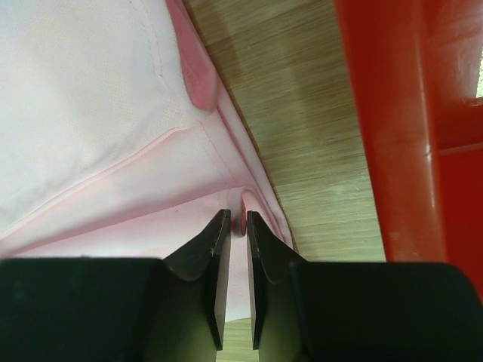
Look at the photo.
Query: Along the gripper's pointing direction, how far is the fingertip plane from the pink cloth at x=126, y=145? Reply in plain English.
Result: 44 mm.
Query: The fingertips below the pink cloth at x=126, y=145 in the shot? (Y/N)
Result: Y.
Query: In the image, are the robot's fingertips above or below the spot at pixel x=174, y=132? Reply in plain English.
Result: The robot's fingertips appear below the spot at pixel x=174, y=132 in the image.
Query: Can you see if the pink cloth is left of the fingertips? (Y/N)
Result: Y
